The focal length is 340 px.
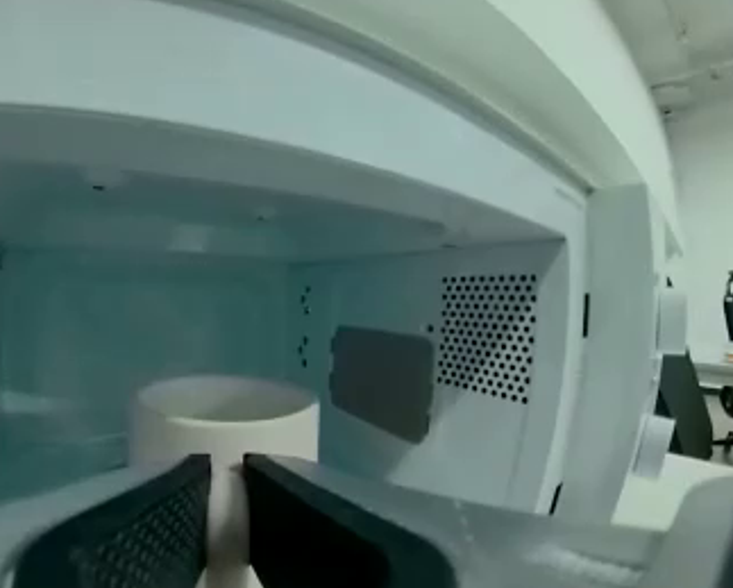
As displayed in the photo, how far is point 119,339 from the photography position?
0.819 ft

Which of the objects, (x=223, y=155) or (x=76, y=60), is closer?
(x=76, y=60)

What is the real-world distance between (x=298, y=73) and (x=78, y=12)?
0.045 metres

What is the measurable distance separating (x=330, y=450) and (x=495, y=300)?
0.622ft

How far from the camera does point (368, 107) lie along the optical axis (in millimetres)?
77

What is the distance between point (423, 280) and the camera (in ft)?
0.764

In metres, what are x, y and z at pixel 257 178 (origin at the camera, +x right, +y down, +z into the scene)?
(-0.026, -0.030, 0.082)

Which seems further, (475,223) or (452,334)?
(452,334)

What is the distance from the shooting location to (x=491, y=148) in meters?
0.114

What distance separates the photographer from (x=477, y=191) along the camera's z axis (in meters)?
0.109

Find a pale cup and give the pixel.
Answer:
(223,412)

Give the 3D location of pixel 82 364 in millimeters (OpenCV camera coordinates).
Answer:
(-242, 66, 227)

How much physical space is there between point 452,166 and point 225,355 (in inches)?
11.45

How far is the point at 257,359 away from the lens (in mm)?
342

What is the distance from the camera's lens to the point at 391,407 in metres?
0.245

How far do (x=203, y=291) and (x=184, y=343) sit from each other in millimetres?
55

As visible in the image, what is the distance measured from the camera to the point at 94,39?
37mm

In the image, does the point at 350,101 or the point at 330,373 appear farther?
the point at 330,373
